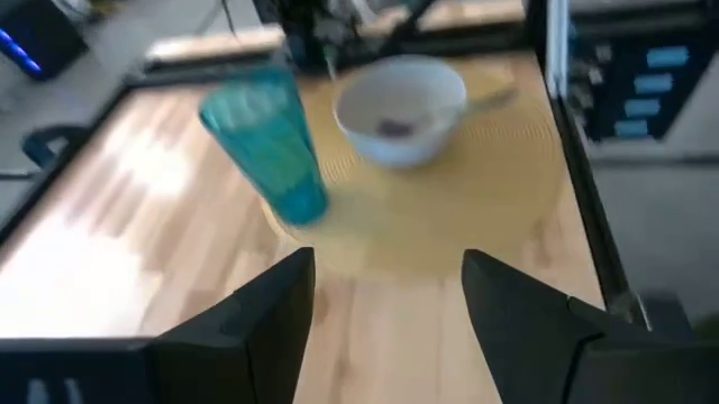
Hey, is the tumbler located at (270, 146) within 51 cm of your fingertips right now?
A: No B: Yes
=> B
